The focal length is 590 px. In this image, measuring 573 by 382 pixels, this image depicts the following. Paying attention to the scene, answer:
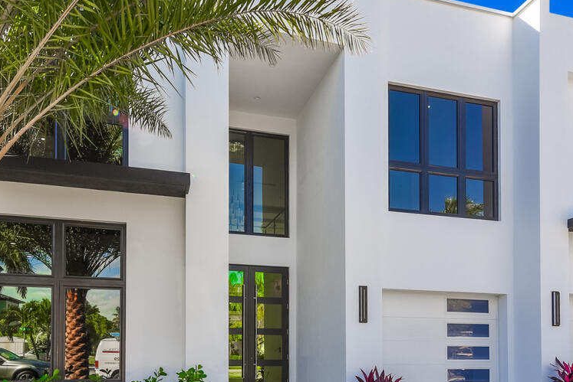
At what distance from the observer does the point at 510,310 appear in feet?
33.9

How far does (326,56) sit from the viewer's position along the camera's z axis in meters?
9.76

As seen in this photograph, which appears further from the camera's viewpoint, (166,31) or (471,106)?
(471,106)

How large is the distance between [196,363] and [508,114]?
276 inches

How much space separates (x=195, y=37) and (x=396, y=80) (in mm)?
6030

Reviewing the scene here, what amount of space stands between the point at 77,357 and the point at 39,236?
1642 millimetres

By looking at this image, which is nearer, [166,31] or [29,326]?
[166,31]

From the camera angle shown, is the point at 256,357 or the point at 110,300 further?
the point at 256,357

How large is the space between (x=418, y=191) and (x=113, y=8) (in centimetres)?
689

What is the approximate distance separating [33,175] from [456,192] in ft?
22.4

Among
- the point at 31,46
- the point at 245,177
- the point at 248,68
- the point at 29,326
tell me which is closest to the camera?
the point at 31,46

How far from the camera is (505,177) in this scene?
10.6m

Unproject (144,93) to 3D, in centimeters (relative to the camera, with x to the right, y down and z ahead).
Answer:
(-178, -124, 757)

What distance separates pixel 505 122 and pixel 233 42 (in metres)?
7.29

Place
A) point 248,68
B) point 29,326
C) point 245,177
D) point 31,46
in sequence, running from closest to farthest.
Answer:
1. point 31,46
2. point 29,326
3. point 248,68
4. point 245,177

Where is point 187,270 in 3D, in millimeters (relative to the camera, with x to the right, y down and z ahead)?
(-1312, 1067, 7983)

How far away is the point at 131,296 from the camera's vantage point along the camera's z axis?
7959 mm

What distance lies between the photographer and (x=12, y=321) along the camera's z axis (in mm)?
7593

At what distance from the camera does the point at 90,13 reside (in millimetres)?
4474

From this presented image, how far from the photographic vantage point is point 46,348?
763 centimetres

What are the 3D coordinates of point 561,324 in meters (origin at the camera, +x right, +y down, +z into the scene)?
(4.61, 2.23, 9.69)

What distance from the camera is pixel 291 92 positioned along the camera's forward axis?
35.9 feet

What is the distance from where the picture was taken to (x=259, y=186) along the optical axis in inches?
468
